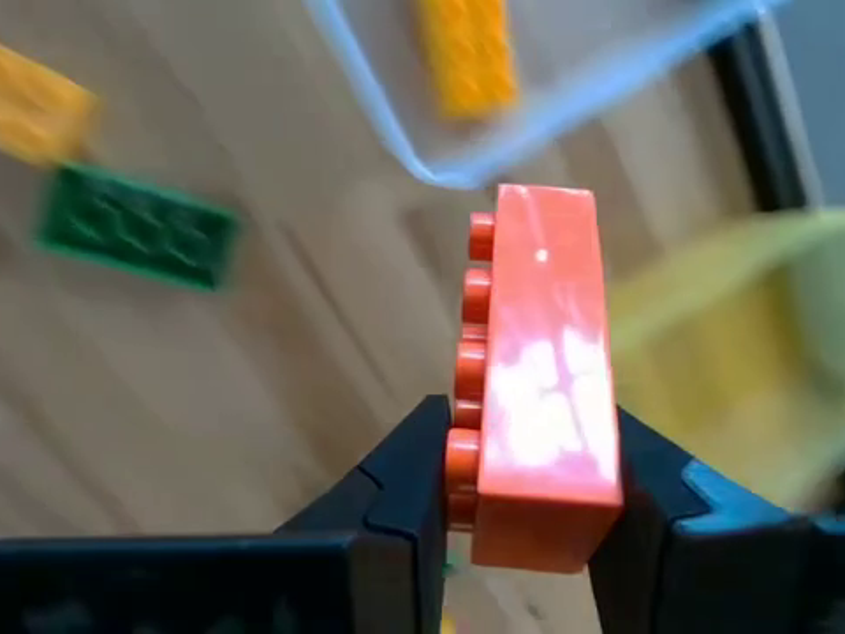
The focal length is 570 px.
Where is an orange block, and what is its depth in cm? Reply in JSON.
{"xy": [534, 481], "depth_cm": 7.3}
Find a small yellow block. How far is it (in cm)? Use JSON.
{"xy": [13, 104], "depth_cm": 19.0}
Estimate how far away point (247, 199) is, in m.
0.240
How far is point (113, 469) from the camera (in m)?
0.245
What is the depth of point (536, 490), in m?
0.072
